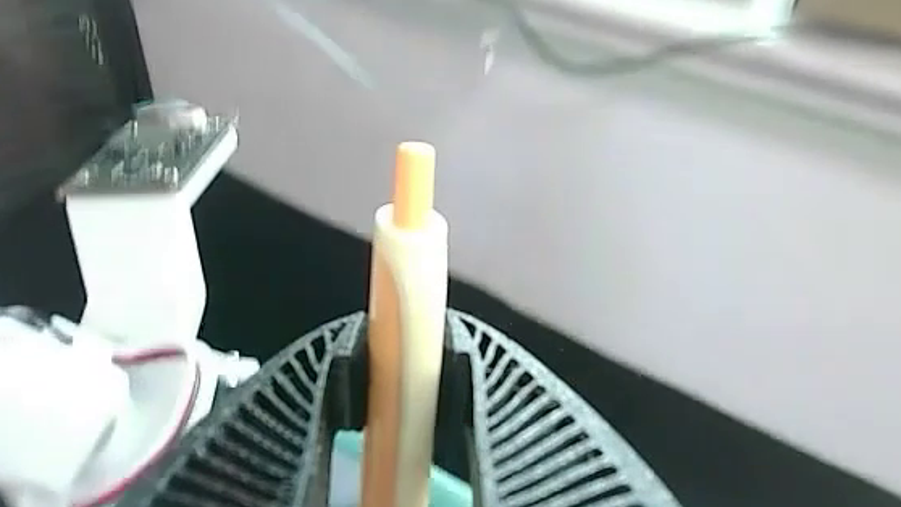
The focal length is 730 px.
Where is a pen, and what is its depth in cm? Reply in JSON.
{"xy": [406, 286], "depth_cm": 11.7}
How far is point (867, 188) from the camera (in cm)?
38.2
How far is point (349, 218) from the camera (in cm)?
63.6
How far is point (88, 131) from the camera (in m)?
0.699
